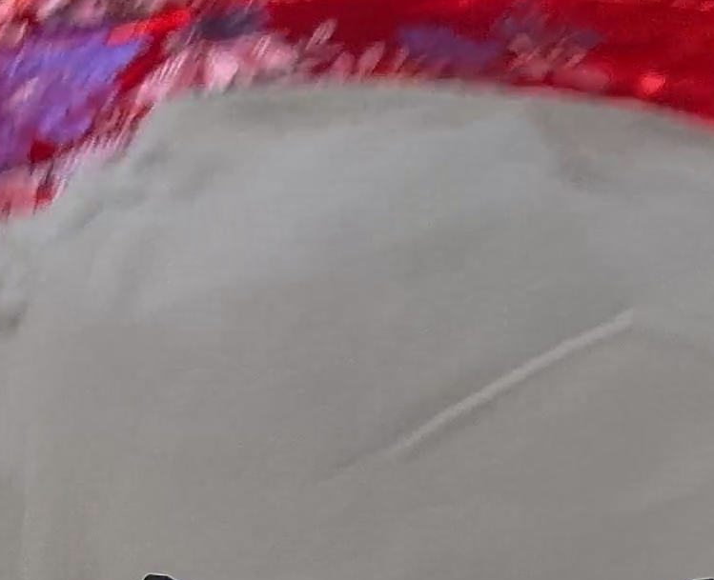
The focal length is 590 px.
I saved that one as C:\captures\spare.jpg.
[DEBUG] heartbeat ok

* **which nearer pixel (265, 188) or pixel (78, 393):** Pixel (78, 393)
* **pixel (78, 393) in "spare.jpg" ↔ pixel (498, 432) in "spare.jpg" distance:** 128 mm
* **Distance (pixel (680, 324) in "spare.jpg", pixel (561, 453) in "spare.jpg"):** 69 mm
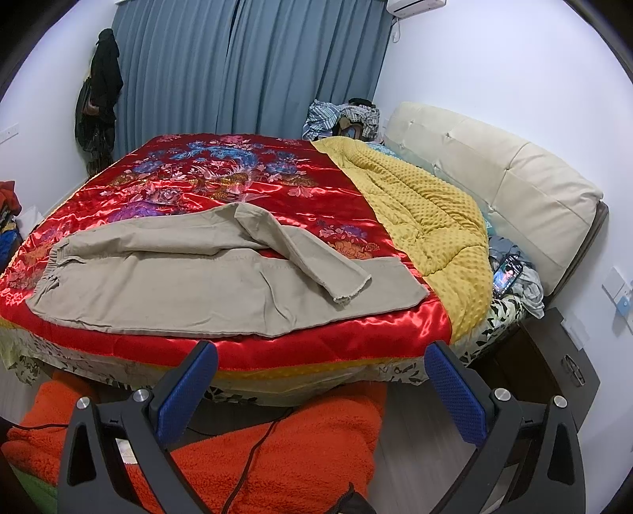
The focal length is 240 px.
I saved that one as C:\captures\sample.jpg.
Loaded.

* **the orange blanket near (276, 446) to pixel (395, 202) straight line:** 911 mm
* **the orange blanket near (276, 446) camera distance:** 252 mm
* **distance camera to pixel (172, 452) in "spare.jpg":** 154 mm
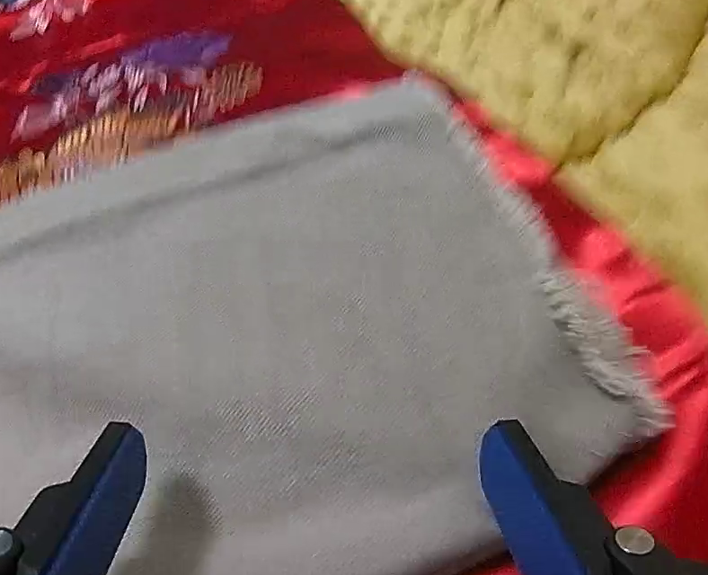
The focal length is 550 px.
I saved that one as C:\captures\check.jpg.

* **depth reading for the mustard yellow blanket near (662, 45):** 191 mm
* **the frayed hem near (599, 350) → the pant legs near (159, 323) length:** 112 mm
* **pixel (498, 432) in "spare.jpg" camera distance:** 154 mm
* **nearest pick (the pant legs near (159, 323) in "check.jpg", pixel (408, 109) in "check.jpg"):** The pant legs near (159, 323) in "check.jpg"
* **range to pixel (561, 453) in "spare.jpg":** 148 mm
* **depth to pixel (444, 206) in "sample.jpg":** 801 mm
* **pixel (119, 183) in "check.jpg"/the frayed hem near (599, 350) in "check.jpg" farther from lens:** Pixel (119, 183) in "check.jpg"
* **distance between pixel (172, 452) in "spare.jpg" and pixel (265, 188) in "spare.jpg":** 108 mm
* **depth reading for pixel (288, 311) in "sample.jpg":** 401 mm
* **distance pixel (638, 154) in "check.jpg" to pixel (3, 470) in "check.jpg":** 224 mm
